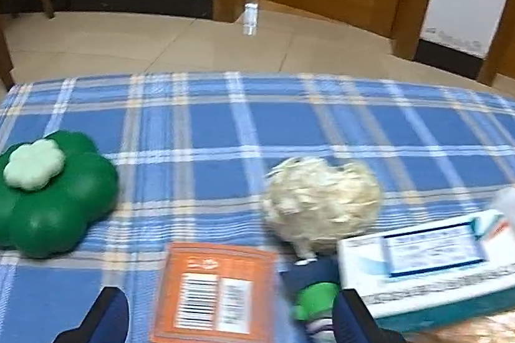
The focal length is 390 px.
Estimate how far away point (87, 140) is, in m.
0.24
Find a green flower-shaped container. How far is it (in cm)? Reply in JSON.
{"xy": [43, 222], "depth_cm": 19.2}
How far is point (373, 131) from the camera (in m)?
0.29
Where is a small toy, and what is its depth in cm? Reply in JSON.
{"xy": [310, 282], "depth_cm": 18.1}
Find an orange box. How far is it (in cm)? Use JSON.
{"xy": [209, 329], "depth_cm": 13.0}
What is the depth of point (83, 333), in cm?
8.5
